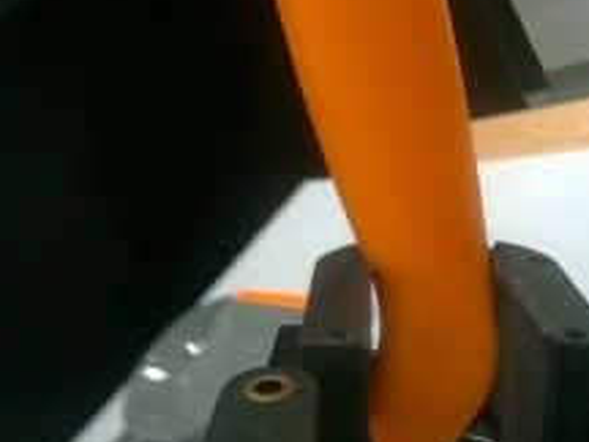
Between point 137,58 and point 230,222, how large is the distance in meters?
0.279

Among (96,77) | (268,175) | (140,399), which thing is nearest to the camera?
(140,399)

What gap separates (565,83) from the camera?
1.760m

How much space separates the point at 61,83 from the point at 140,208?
0.198 metres

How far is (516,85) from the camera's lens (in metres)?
1.754

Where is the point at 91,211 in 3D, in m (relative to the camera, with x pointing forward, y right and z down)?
(0.881, -0.280, -0.011)

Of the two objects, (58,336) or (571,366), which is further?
(58,336)

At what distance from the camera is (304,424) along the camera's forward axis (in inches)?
2.52

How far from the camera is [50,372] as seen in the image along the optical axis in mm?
826

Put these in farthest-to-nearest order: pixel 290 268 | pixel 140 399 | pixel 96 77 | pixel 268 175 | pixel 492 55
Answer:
pixel 492 55 → pixel 268 175 → pixel 96 77 → pixel 290 268 → pixel 140 399

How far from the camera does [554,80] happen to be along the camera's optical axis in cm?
182.4

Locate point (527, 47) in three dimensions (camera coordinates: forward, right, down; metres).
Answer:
(1.776, 0.717, -0.534)

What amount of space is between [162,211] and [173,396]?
496mm

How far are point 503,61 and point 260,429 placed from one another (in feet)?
6.050

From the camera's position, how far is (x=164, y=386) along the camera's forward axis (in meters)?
0.488

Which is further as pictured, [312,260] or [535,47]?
[535,47]

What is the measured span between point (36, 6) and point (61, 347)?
460mm

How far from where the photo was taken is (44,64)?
86.9 cm

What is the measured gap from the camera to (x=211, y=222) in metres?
0.976

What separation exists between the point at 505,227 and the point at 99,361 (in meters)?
0.663

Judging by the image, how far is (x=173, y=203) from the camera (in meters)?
0.947

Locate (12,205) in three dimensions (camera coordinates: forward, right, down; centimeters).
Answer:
(82.8, -36.1, -1.7)
